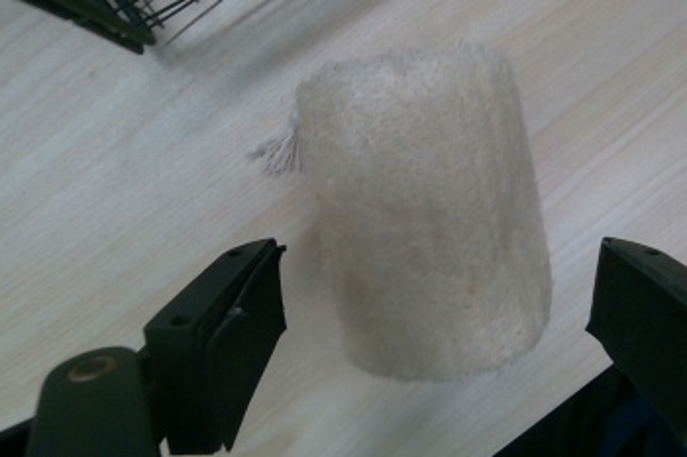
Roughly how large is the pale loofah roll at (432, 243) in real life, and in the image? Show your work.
True span ≈ 7.6 cm
Edges: (395, 54), (459, 375)
Apparent span = √((459 − 395)² + (375 − 54)²) = 327 px
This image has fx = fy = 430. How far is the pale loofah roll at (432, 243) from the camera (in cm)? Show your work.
Depth = focal length × true span ÷ apparent span = 430 × 7.6 ÷ 327 = 10.0 cm
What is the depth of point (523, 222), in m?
0.105
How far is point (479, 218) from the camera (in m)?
0.098
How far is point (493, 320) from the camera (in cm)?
10.0
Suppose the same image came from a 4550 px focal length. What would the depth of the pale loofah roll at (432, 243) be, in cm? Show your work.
Depth = focal length × true span ÷ apparent span = 4550 × 7.6 ÷ 327 = 105.7 cm
